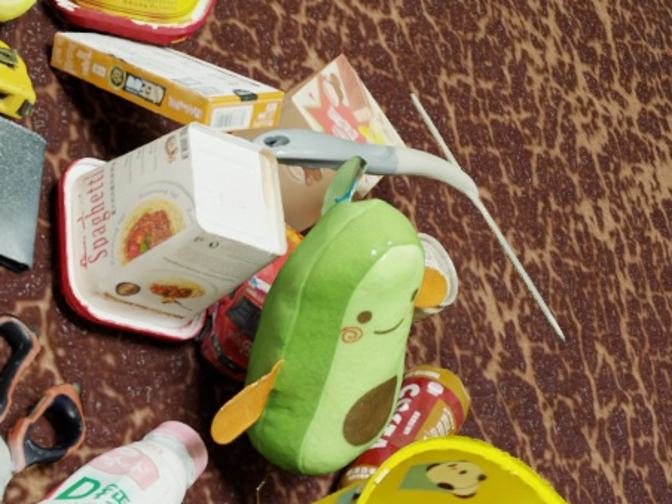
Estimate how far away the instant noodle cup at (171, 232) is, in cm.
87.1
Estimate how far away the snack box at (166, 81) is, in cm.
92.1
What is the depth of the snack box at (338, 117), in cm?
105.2
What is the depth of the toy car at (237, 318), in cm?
95.3
